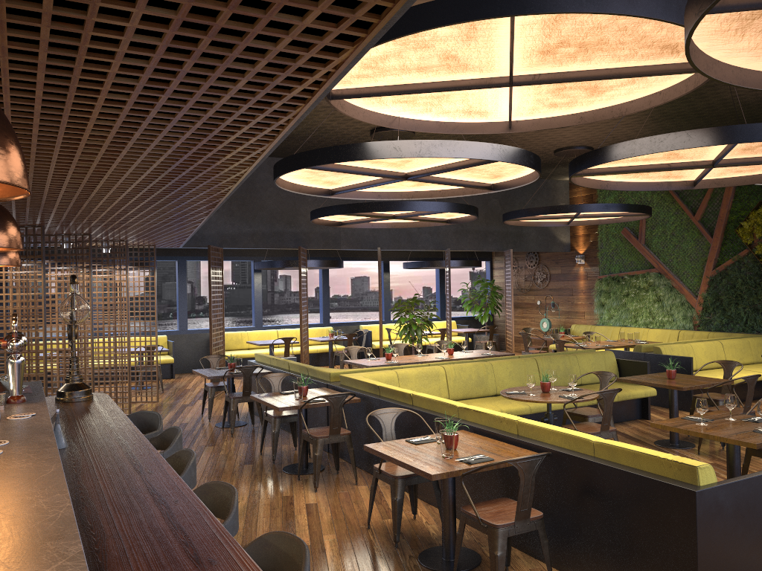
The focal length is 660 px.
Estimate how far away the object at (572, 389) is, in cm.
708.9
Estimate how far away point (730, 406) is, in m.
5.389
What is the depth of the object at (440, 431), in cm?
478.2
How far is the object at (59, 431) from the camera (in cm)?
344.9
